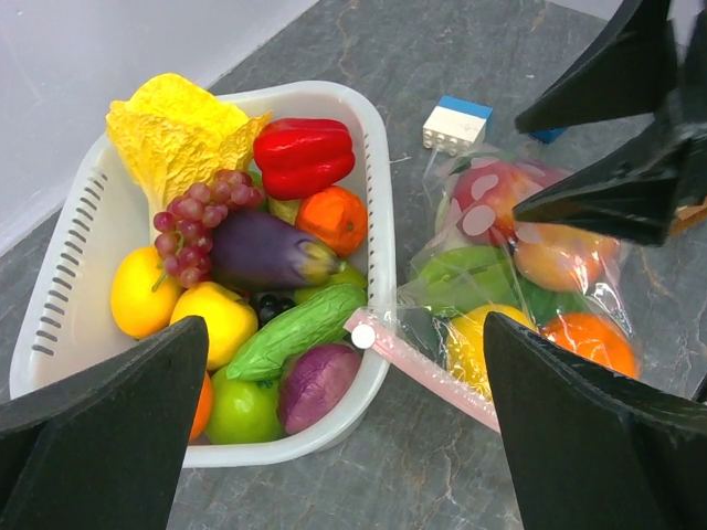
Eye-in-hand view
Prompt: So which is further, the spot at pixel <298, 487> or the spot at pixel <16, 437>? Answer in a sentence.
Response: The farther one is the spot at pixel <298, 487>.

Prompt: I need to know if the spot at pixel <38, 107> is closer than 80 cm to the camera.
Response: yes

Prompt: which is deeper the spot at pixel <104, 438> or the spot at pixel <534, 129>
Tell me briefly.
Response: Looks like the spot at pixel <534, 129>.

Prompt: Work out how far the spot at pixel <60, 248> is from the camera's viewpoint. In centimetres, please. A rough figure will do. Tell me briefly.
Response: Maybe 40 cm.

